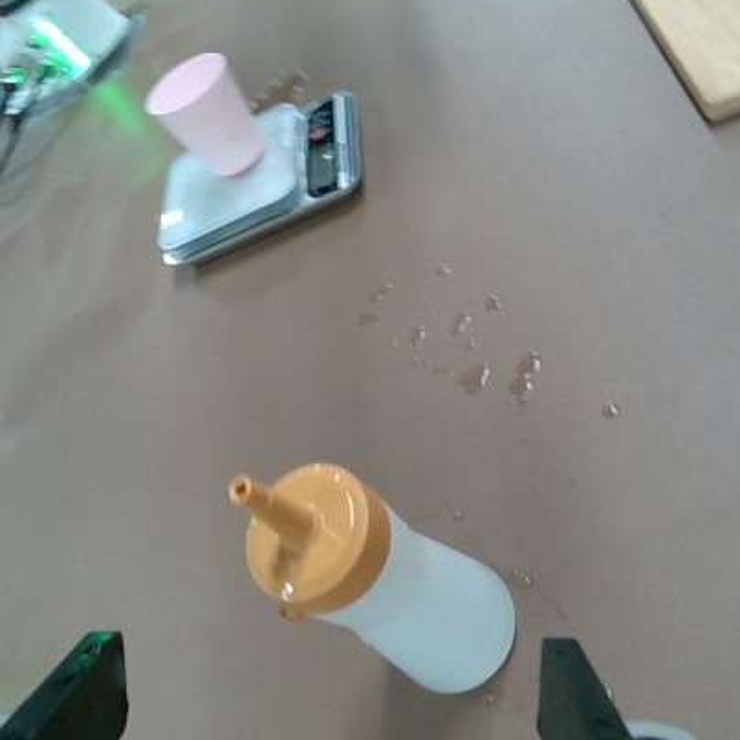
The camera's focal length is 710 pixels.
direction to move the pink cup to reach the bottle, left or right: right
The vertical direction in the picture that takes the bottle to the pink cup is up.
Pushing the pink cup to the bottle moves it, in depth from the camera, closer
